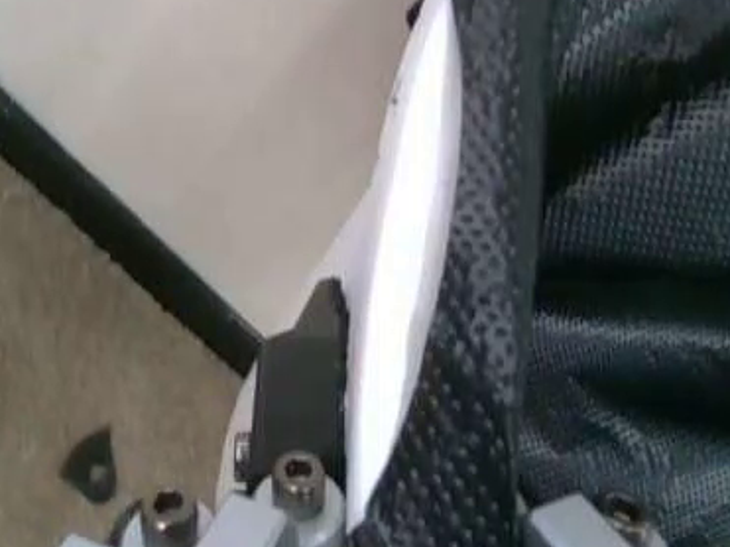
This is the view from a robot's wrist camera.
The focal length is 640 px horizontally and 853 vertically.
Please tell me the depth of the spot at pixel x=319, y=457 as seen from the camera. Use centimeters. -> 10.1cm
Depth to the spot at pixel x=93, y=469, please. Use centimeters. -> 49.0cm
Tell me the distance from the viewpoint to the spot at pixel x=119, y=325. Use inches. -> 21.3in
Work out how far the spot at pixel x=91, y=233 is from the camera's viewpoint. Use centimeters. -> 53.4cm
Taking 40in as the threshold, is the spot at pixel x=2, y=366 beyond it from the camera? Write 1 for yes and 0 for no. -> 0
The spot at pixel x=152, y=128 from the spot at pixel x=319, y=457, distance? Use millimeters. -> 405mm
